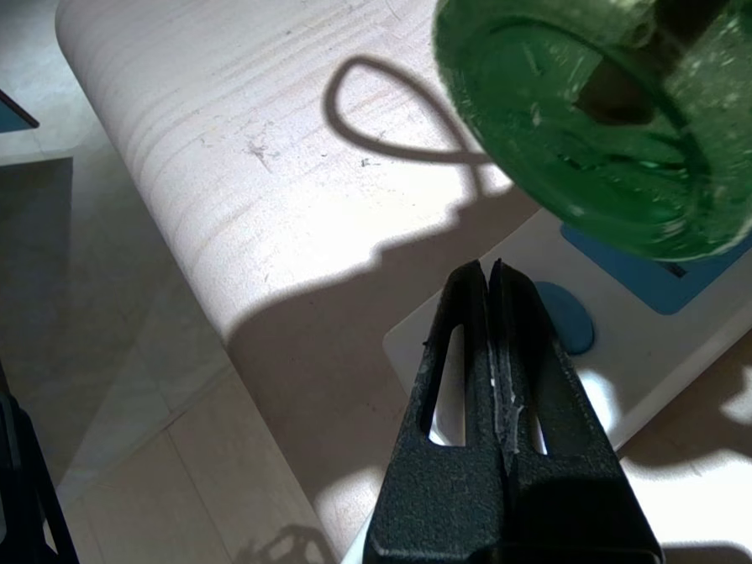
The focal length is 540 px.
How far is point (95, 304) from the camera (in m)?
1.026
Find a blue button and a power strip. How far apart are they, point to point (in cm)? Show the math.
Blue button: pixel (567, 315), depth ≈ 13.1 cm
Power strip: pixel (655, 337), depth ≈ 12.7 cm
Offset across the image ≈ 2.0 cm
Depth offset = 13.1 - 12.7 = 0.4 cm
Total distance = √(offset across the image² + depth offset²) = √(2.0² + 0.4²) = 2.0 cm
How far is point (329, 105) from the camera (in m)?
0.222
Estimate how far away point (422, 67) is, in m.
0.219
